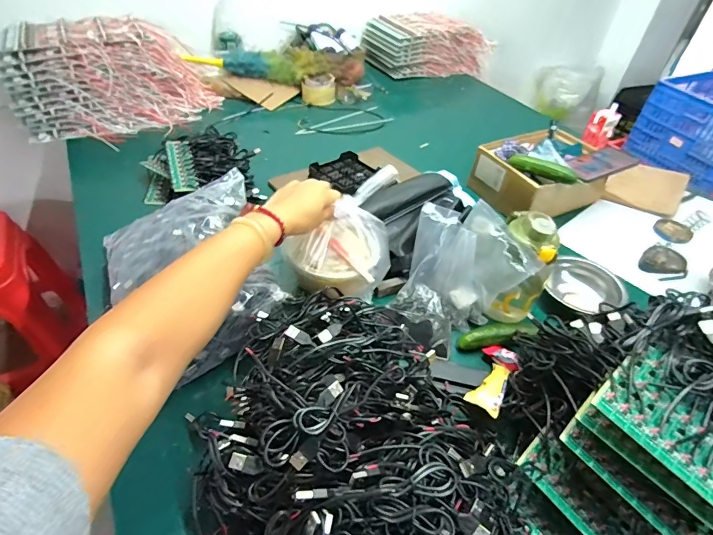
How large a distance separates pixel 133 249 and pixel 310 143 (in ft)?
1.789

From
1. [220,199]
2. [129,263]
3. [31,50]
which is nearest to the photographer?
[129,263]

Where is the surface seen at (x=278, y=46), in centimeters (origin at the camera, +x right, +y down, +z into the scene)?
(-23.6, -67.0, 122.0)

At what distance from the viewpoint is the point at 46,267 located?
1.285 meters

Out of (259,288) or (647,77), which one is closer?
(259,288)

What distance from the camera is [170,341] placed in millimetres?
327

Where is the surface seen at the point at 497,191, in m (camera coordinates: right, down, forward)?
(0.288, -0.154, 0.821)

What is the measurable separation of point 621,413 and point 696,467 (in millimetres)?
62

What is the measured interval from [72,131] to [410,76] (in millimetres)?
995

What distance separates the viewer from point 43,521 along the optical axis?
0.188 meters

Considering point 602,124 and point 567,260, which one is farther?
point 602,124

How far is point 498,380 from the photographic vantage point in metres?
0.503

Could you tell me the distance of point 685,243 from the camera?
783 mm

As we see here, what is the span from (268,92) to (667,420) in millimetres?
1136

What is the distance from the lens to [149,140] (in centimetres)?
95.9

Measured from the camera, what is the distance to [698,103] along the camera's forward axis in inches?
58.84

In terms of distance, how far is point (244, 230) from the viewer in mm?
431

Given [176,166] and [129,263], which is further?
[176,166]

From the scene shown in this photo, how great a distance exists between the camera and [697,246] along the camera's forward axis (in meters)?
0.775

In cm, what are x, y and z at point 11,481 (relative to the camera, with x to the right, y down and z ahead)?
(-16.0, 9.9, 18.7)

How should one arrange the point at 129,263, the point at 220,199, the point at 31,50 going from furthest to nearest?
the point at 31,50 → the point at 220,199 → the point at 129,263

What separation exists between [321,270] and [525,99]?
188.0 centimetres

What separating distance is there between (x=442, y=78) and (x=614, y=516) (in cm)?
134.1
